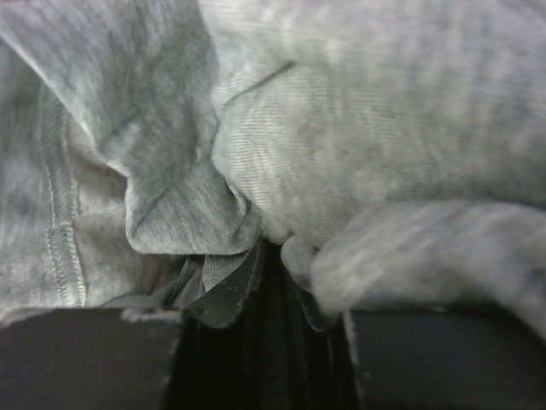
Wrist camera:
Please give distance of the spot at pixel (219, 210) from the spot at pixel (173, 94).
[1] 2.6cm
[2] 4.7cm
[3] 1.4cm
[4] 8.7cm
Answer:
[2] 4.7cm
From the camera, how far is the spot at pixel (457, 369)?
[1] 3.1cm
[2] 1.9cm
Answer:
[1] 3.1cm
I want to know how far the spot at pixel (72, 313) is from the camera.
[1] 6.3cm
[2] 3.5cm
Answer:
[2] 3.5cm
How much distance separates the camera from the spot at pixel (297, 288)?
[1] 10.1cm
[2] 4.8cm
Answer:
[1] 10.1cm
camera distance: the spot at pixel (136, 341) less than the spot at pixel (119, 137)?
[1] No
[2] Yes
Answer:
[2] Yes
